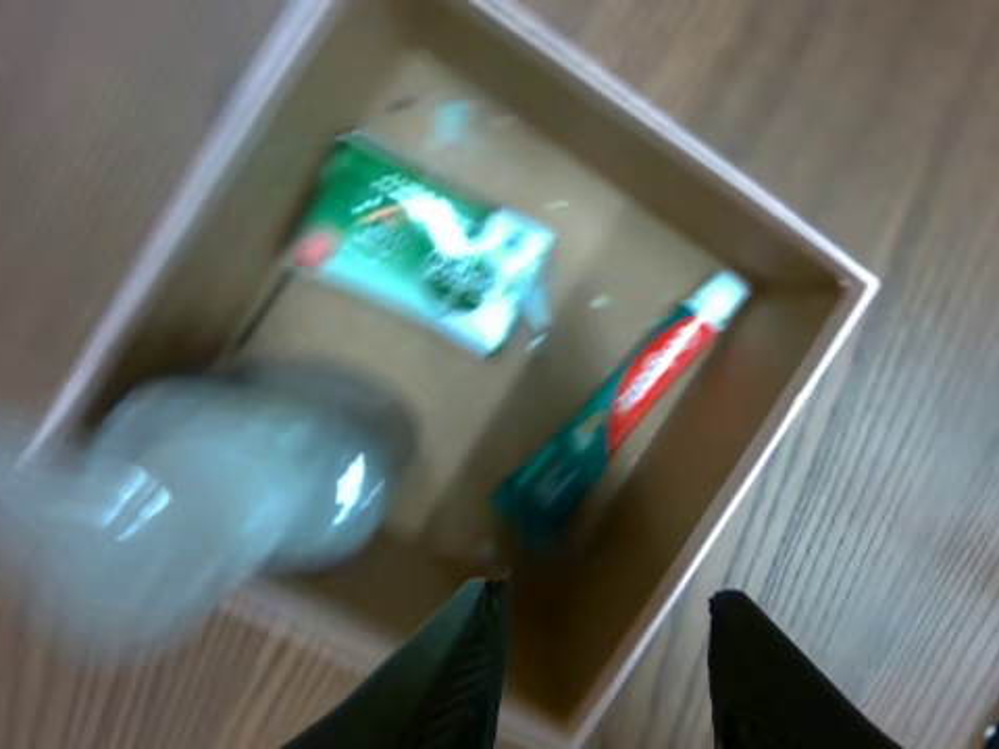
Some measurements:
horizontal and vertical end effector correction for the container at column 450, row 75 - Left: 0.06 m, up: 0.06 m.
the toothpaste at column 544, row 489 separation from fingertips - 0.21 m.
